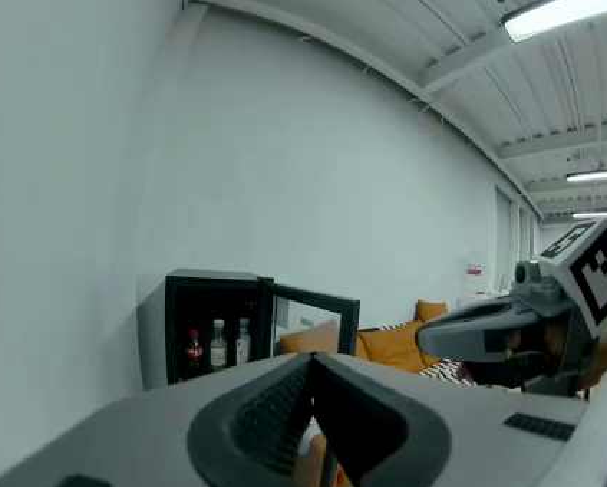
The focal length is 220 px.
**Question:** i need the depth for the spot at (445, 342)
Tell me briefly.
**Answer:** Around 0.16 metres.

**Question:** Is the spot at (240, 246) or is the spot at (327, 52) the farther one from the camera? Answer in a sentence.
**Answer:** The spot at (327, 52), it's more distant.

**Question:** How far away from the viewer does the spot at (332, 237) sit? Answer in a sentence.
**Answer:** Its depth is about 1.34 metres.

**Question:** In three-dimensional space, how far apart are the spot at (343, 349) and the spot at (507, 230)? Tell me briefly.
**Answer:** Roughly 4.07 metres.

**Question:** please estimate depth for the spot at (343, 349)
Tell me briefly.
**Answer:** 0.52 metres or so.

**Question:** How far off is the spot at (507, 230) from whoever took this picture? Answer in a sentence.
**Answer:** The spot at (507, 230) sits about 2.83 metres away.

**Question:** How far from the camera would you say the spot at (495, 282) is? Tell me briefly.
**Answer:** Somewhere near 2.55 metres.

